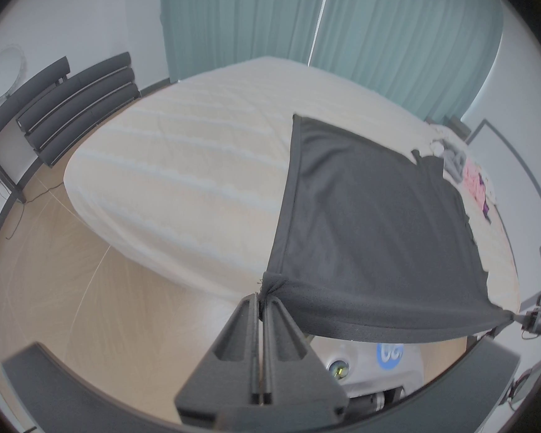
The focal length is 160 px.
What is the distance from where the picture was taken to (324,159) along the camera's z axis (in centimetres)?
25.7

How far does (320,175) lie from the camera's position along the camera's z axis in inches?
9.14

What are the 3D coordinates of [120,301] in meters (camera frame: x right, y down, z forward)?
(-0.549, 0.317, 0.409)

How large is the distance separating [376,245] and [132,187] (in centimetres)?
34.0

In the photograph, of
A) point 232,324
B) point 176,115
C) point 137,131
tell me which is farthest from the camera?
point 176,115

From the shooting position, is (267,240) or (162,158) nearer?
(267,240)

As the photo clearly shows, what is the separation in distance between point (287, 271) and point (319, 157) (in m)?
0.191

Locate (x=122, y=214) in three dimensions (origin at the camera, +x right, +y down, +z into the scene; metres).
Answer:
(-0.202, -0.002, 0.171)

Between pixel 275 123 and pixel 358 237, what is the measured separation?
258mm

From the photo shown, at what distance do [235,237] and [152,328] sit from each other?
55.3 cm

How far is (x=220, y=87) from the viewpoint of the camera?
0.392 meters

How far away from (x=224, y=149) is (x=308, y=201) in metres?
0.149

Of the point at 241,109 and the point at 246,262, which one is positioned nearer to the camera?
the point at 246,262

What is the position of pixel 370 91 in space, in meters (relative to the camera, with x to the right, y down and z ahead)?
(0.709, -0.863, 0.849)

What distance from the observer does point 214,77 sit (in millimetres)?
450

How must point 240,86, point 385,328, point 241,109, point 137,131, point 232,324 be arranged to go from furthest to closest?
point 240,86 > point 241,109 > point 137,131 > point 385,328 > point 232,324

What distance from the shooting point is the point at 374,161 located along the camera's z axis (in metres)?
0.298

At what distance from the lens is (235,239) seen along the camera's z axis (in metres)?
0.175

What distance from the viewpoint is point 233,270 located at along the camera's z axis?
17.3cm

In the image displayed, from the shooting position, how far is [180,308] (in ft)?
1.505

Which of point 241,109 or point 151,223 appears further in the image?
point 241,109

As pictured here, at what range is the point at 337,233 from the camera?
7.49 inches
